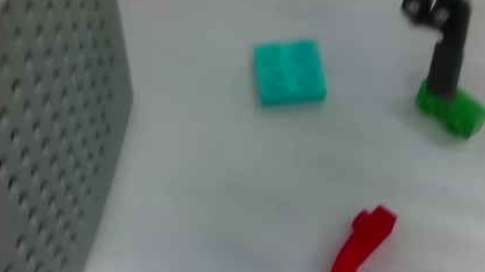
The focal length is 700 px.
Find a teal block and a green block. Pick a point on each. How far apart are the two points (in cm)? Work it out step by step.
Teal block: at (290, 72), depth ≈ 33.4 cm
Green block: at (453, 110), depth ≈ 31.8 cm
Gap across the image ≈ 7.4 cm
Depth gap = 33.4 - 31.8 = 1.6 cm
Straight-line distance = sqrt(gap across the image^2 + depth gap^2) = sqrt(7.4^2 + 1.6^2) = 7.6 cm
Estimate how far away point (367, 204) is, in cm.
30.8
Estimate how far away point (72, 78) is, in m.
0.238
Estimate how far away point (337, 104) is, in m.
0.335
